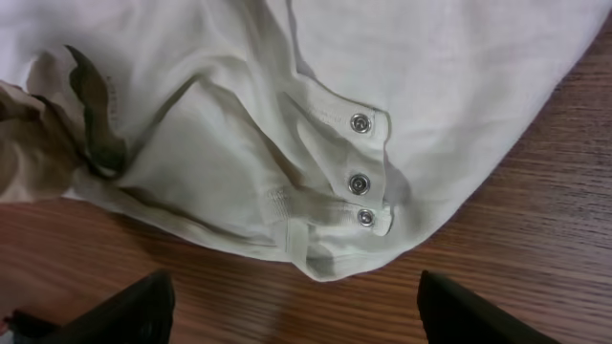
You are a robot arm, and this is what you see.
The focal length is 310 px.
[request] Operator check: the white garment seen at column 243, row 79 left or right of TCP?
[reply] left
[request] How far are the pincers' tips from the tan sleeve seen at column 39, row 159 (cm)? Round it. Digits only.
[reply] 22
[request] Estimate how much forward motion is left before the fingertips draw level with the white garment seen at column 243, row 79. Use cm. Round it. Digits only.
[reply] 9
